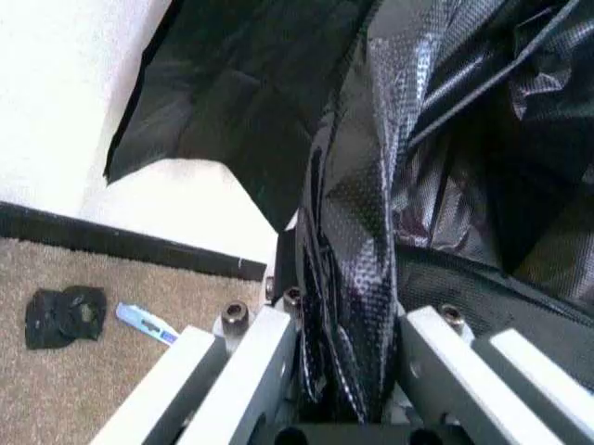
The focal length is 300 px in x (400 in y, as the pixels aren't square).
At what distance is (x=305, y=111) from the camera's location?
0.36 m

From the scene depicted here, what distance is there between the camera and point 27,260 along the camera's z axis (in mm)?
389

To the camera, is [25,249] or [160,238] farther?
[160,238]

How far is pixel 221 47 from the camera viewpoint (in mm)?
271

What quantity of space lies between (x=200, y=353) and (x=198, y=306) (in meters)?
0.51

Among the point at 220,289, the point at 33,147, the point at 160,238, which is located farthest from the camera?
the point at 220,289

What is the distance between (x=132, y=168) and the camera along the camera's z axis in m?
0.30

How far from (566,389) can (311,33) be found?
0.999ft

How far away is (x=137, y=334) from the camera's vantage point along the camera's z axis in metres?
0.46

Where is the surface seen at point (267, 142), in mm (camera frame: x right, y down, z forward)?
(-36, -80, 385)

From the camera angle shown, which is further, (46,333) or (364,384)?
(46,333)

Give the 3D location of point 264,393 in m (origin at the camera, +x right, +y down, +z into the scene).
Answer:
(-0.008, 0.030, 0.071)

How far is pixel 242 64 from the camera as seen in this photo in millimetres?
306

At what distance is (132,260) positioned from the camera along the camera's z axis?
0.49m

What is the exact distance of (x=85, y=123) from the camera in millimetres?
313

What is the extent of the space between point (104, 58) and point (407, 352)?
12.51 inches

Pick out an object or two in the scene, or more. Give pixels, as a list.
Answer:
- garbage bag (352, 279)

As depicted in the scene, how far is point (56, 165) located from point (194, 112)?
0.556 ft
